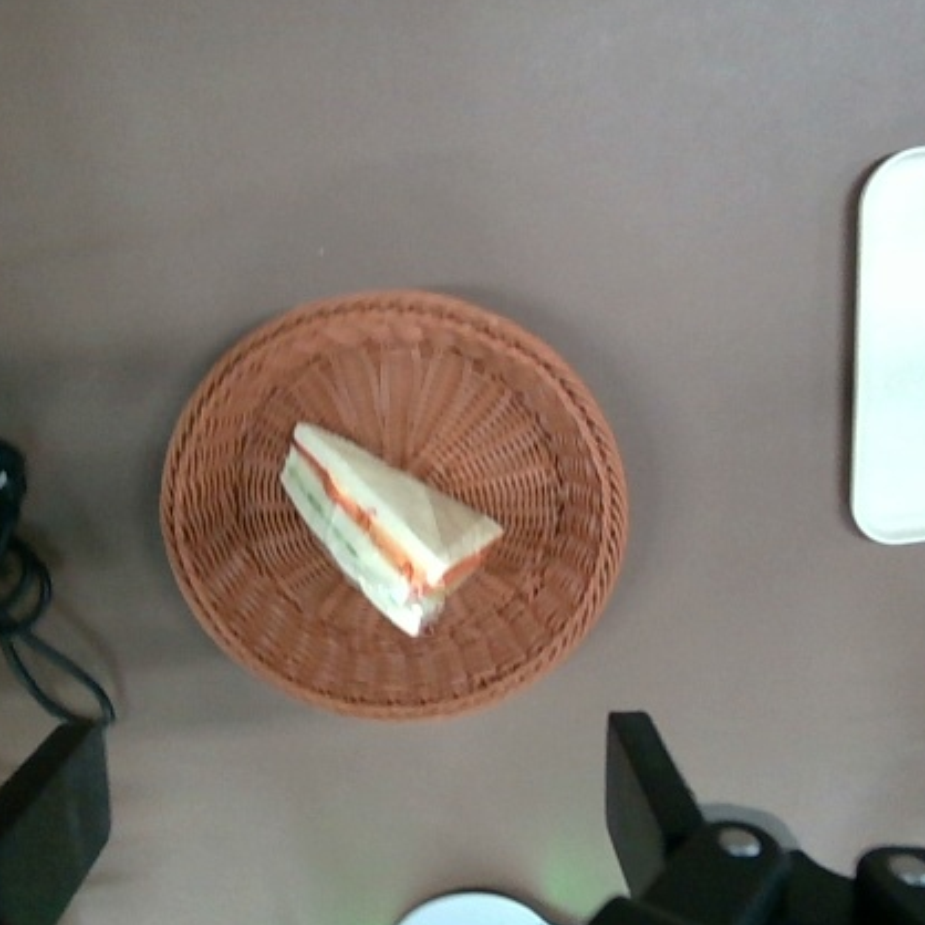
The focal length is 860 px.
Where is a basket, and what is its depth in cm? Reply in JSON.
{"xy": [430, 379], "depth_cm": 55.0}
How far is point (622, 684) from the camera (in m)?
0.644
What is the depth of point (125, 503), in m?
0.591
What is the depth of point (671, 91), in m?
0.513
